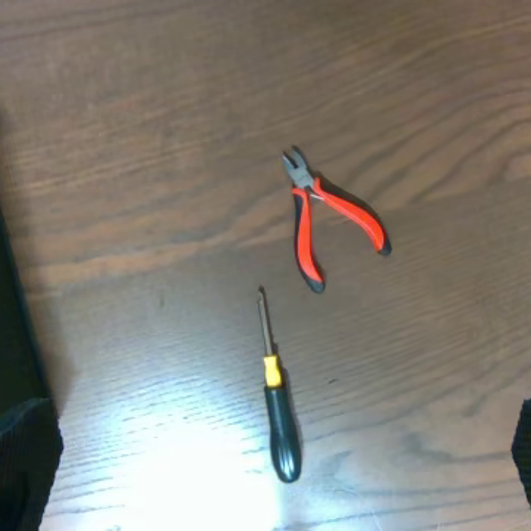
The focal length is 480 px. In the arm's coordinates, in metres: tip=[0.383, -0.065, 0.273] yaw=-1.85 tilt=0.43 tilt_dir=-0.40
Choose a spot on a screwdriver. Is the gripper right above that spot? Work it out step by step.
Screwdriver: at (285, 437)
Going straight down, the gripper lands at: (265, 307)
Gap right in the picture ≈ 0.016 m
Gap up in the picture ≈ -0.099 m
Picture right, in the arm's axes = (cos(yaw), sin(yaw)) = (cos(-1.85), sin(-1.85)) = (-0.276, -0.961)
Picture up, in the arm's axes = (-sin(yaw), cos(yaw)) = (0.961, -0.276)
Move = gap right × picture right + gap up × picture up = 0.016 × (-0.276, -0.961) + (-0.099) × (0.961, -0.276) = (-0.100, 0.012) m
Target = tip + move = (0.383, -0.065) + (-0.100, 0.012) = (0.283, -0.053) m
Length of the move = √((-0.100)² + 0.012²) = 0.101 m
Lined up (within 0.02 m)? 0.101 ≥ 0.02, so no
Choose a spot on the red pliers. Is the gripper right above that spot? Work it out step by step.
Red pliers: at (311, 186)
Going straight down, the gripper lands at: (265, 307)
Gap right in the picture ≈ 0.035 m
Gap up in the picture ≈ 0.093 m
Picture right, in the arm's axes = (cos(yaw), sin(yaw)) = (cos(-1.85), sin(-1.85)) = (-0.276, -0.961)
Picture up, in the arm's axes = (-sin(yaw), cos(yaw)) = (0.961, -0.276)
Move = gap right × picture right + gap up × picture up = 0.035 × (-0.276, -0.961) + 0.093 × (0.961, -0.276) = (0.080, -0.059) m
Target = tip + move = (0.383, -0.065) + (0.080, -0.059) = (0.463, -0.124) m
Length of the move = √(0.080² + (-0.059)²) = 0.099 m
Lined up (within 0.02 m)? 0.099 ≥ 0.02, so no
